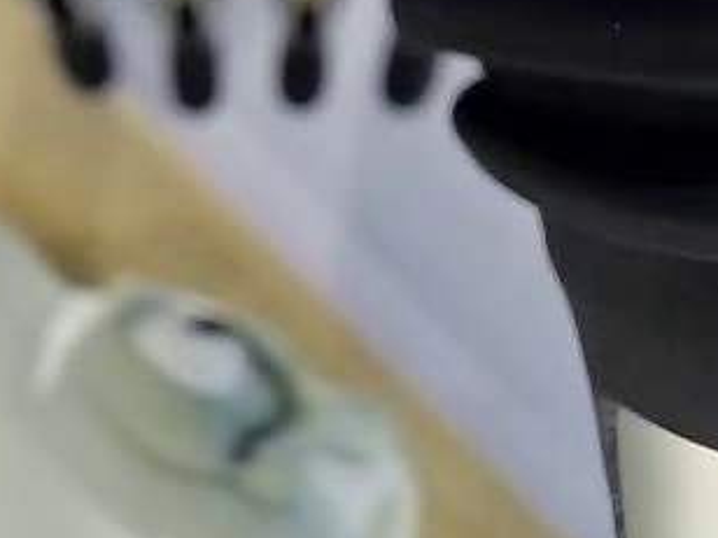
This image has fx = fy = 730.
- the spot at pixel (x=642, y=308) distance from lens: 8.6 cm.
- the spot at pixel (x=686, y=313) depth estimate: 8.4 cm.
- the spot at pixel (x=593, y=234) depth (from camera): 8.1 cm.
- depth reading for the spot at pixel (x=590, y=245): 8.7 cm.
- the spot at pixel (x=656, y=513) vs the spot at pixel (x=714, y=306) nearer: The spot at pixel (x=714, y=306).
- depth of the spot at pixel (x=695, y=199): 6.9 cm.
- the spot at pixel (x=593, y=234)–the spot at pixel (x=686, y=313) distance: 1.4 cm.
